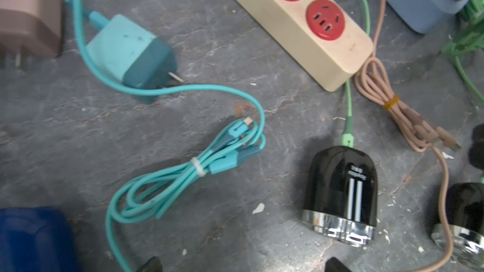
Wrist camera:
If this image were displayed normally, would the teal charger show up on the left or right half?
Left

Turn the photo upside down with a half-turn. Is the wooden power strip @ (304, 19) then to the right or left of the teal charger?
Left

